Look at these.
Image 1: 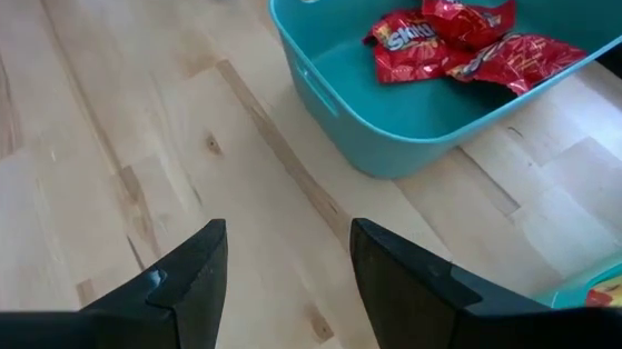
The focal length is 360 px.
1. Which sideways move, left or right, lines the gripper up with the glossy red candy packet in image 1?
right
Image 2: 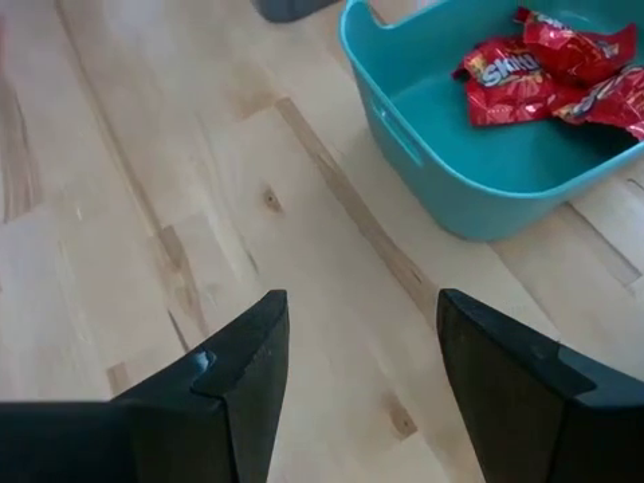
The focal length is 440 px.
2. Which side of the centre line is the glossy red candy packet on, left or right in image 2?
right
